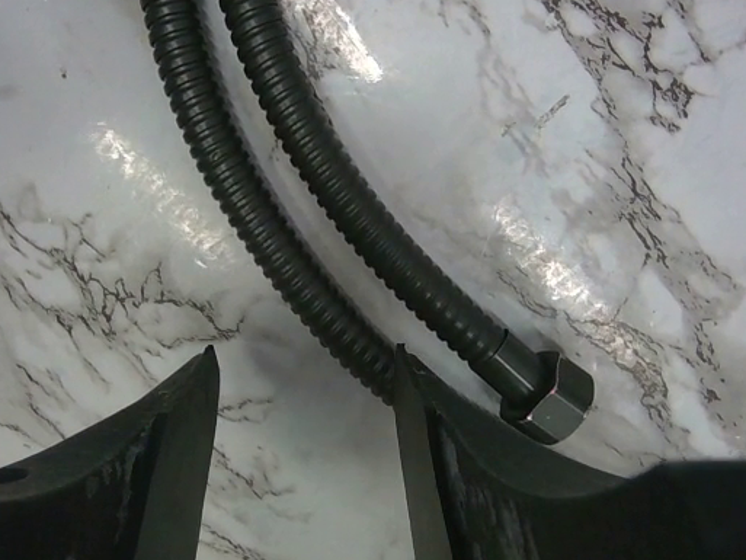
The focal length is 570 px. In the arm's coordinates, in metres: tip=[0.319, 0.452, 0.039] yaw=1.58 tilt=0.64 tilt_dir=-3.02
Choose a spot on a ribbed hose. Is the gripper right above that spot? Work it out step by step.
Ribbed hose: at (287, 264)
Where the gripper would land: (312, 341)
Error right in the image ≈ -0.005 m
Error up in the image ≈ 0.025 m
Image right, in the arm's axes = (cos(yaw), sin(yaw)) = (cos(1.58), sin(1.58)) = (-0.009, 1.000)
Image up, in the arm's axes = (-sin(yaw), cos(yaw)) = (-1.000, -0.009)
Move = error right × image right + error up × image up = -0.005 × (-0.009, 1.000) + 0.025 × (-1.000, -0.009) = (-0.025, -0.005) m
New position = tip + move = (0.319, 0.452) + (-0.025, -0.005) = (0.294, 0.447) m
Distance to move = √((-0.025)² + (-0.005)²) = 0.025 m
Lined up (within 0.02 m)? 0.025 ≥ 0.02, so no
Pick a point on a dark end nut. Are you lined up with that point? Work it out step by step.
Dark end nut: at (559, 410)
Where the gripper would land: (312, 341)
Error right in the image ≈ 0.066 m
Error up in the image ≈ -0.011 m
Image right, in the arm's axes = (cos(yaw), sin(yaw)) = (cos(1.58), sin(1.58)) = (-0.009, 1.000)
Image up, in the arm's axes = (-sin(yaw), cos(yaw)) = (-1.000, -0.009)
Move = error right × image right + error up × image up = 0.066 × (-0.009, 1.000) + (-0.011) × (-1.000, -0.009) = (0.010, 0.066) m
New position = tip + move = (0.319, 0.452) + (0.010, 0.066) = (0.329, 0.518) m
Distance to move = √(0.010² + 0.066²) = 0.067 m
Lined up (within 0.02 m)? 0.067 ≥ 0.02, so no
